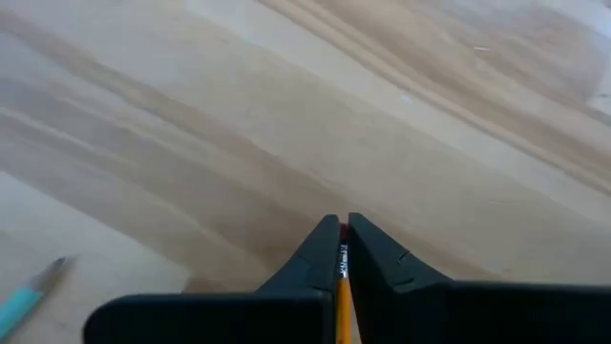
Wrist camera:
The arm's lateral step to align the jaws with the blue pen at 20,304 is 113 mm left.
